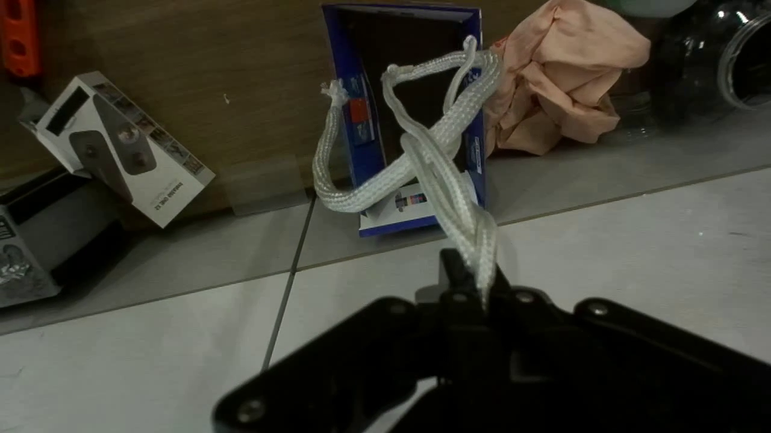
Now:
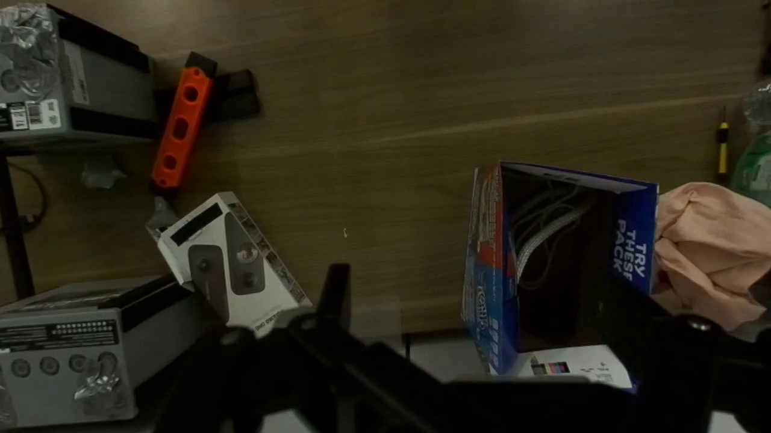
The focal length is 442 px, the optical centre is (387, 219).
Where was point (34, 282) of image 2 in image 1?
out of view
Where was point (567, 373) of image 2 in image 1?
[424, 202]
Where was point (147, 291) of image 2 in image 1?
[37, 184]
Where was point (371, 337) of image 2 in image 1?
[276, 194]
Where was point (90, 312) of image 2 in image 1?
out of view
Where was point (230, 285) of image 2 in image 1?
[122, 167]
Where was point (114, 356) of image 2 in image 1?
[17, 247]
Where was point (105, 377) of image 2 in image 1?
[16, 266]
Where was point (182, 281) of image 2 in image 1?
[72, 170]
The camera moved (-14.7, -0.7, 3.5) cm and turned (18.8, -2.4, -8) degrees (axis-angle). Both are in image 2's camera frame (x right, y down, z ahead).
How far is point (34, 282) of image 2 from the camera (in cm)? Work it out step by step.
In image 1: out of view, so can't triangulate
Depth by eye ~ 74.6 cm
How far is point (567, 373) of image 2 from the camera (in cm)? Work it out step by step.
In image 1: (424, 202)
Lens distortion: small
With the camera's turn undone = (424, 202) rotated by (-18.8, 2.4, 8) degrees = (436, 358)
Disparity in x = 436 - 567 = -131 px
Pixels from centre = 436 - 387 = 49 px
Depth = (focal length * move right - pixels from centre * move ahead) / disparity = (442 * (-14.7) - 49 * 3.5) / (-131) = (-6497.4 - 171.5) / (-131) = -6668.9 / (-131) = 50.9 cm
